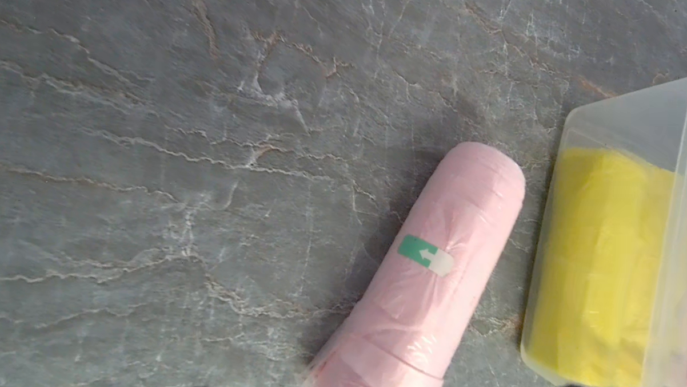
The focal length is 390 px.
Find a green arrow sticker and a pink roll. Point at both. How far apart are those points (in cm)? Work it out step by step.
Green arrow sticker: at (418, 250), depth ≈ 18.1 cm
Pink roll: at (380, 364), depth ≈ 16.3 cm
Difference in the image plane ≈ 4.6 cm
Depth difference = 18.1 − 16.3 = 1.8 cm
Straight-line distance = √(difference in the image plane² + depth difference²) = √(4.6² + 1.8²) = 4.9 cm
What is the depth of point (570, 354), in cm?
22.6
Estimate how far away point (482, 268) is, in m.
0.184
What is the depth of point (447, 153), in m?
0.210
